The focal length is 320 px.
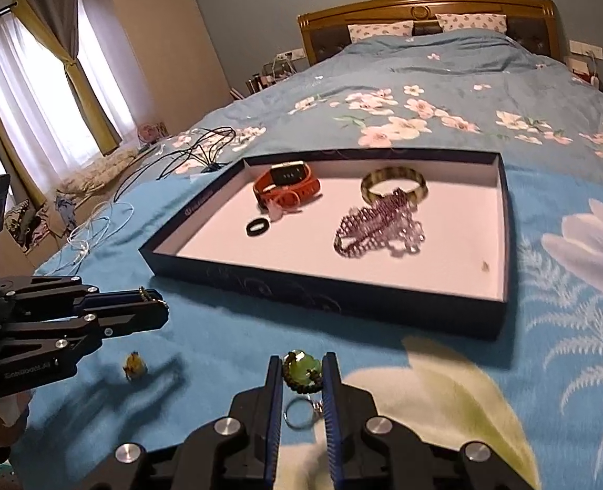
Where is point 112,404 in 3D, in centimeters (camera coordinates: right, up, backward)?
(-13.6, -10.9, -18.1)

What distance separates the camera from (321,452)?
5.09 inches

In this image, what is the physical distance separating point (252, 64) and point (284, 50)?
0.373 m

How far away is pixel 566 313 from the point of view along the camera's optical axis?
143 millimetres

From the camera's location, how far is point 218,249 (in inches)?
11.72

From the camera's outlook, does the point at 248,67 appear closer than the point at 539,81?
No

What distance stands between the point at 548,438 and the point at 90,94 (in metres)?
2.915

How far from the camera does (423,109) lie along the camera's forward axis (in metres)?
0.709

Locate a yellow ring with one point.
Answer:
[135,367]

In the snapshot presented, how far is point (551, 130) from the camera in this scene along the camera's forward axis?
553 mm

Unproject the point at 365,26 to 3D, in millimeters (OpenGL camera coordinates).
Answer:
(419, 1478, -1770)

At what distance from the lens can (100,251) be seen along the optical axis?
1.247 ft

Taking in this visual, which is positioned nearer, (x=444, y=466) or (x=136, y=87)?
(x=444, y=466)

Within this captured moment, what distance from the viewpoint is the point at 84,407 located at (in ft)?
0.601

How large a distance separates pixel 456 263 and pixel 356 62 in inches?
65.72

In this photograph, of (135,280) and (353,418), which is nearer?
(353,418)

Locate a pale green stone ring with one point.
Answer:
[303, 370]

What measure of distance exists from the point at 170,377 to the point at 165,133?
104.71 inches

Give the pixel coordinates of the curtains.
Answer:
(51, 75)

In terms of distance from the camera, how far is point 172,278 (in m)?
0.281
